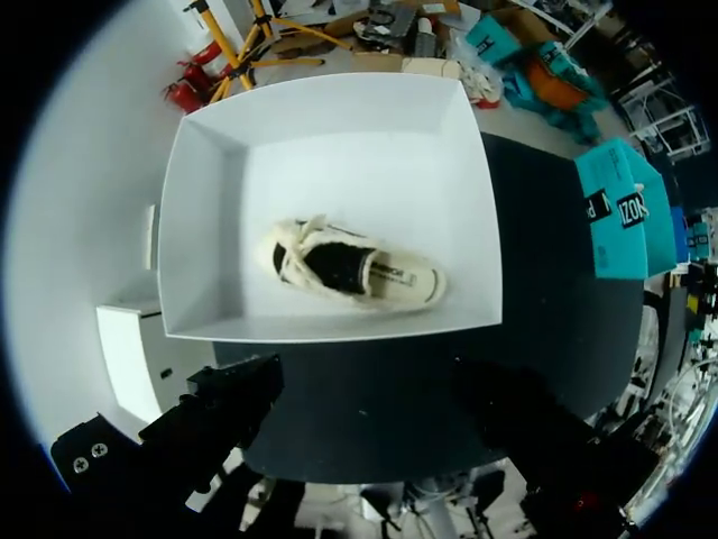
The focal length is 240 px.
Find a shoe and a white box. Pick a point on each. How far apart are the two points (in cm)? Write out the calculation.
Shoe: at (322, 258), depth ≈ 27.8 cm
White box: at (377, 152), depth ≈ 34.1 cm
Offset across the image ≈ 19.0 cm
Depth offset = 34.1 - 27.8 = 6.3 cm
Straight-line distance = √(offset across the image² + depth offset²) = √(19.0² + 6.3²) = 20.0 cm
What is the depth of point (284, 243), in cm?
26.9
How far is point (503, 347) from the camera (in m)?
0.348
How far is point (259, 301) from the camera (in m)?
0.344
